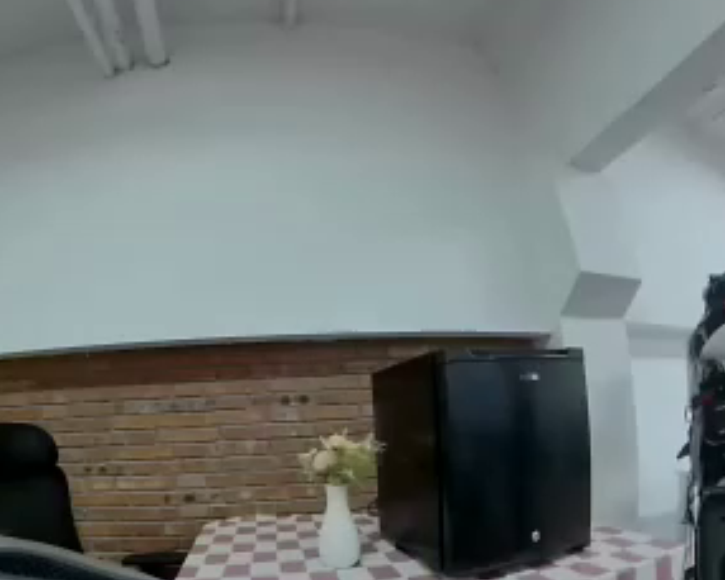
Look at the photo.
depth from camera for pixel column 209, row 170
1.52 meters
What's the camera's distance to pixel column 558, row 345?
1.66 meters
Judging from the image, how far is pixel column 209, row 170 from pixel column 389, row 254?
0.80 meters
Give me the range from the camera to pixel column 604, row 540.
0.84 meters
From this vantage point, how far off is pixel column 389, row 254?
1.59 meters
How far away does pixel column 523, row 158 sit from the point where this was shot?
1.91 meters
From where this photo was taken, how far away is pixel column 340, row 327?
1.44 meters
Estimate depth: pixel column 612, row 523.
1.44 meters
